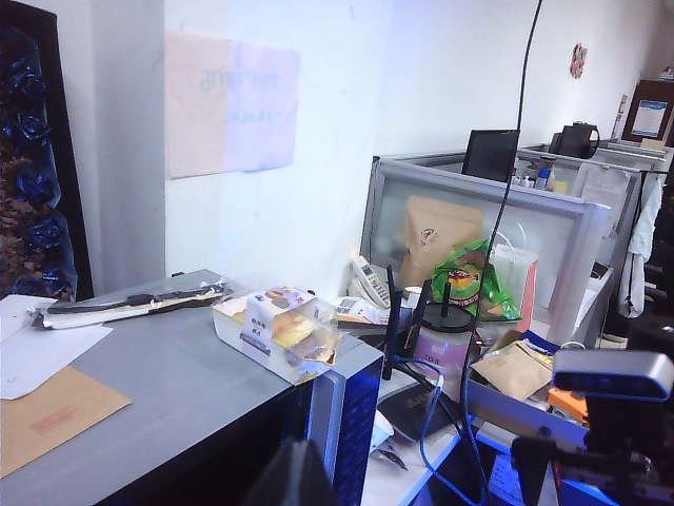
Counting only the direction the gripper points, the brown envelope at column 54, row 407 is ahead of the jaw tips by 21 centimeters.
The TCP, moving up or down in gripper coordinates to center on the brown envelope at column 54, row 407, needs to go 22 centimeters down.
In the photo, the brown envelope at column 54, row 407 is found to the left of the gripper.
